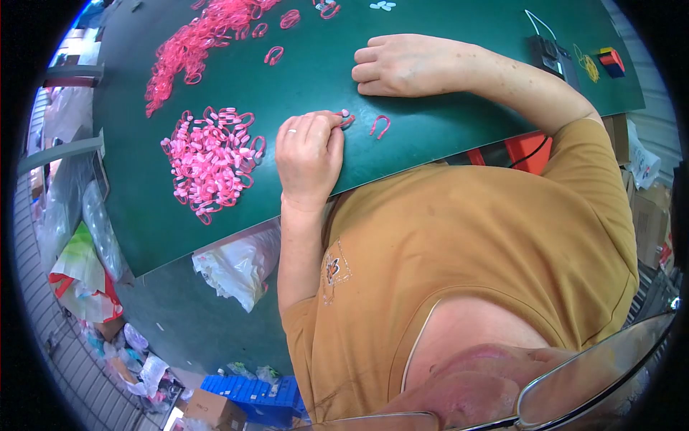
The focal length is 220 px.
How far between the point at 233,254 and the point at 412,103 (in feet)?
2.662

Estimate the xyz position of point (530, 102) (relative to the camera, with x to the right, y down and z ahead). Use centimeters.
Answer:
(21.3, -13.9, 17.1)

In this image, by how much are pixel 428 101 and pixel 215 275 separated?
0.792m

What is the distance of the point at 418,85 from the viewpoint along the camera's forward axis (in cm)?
20.2

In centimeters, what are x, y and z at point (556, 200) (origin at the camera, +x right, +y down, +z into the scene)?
(19.9, -1.7, 14.6)

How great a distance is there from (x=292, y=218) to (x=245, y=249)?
0.629 meters

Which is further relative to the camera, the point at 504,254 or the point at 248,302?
the point at 248,302

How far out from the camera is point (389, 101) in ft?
0.955

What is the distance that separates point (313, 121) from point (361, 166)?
106mm

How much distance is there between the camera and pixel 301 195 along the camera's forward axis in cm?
27.6

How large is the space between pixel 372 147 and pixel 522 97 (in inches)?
8.73

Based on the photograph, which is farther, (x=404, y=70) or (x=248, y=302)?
(x=248, y=302)

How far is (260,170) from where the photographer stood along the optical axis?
1.046 ft

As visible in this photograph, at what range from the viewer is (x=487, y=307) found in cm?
13.9

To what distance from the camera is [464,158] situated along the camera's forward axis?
1.009 meters

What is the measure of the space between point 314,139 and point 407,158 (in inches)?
5.84

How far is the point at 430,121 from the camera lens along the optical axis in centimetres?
29.7

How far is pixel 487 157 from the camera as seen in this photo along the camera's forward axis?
927 millimetres

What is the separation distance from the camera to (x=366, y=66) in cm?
21.4

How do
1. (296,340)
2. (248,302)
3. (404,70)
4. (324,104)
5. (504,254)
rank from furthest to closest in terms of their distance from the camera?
1. (248,302)
2. (324,104)
3. (296,340)
4. (404,70)
5. (504,254)

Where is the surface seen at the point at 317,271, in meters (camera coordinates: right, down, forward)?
(-0.057, 0.086, 0.342)

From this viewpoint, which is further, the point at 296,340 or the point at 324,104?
the point at 324,104

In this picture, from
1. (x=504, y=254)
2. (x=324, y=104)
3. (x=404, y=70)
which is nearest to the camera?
(x=504, y=254)
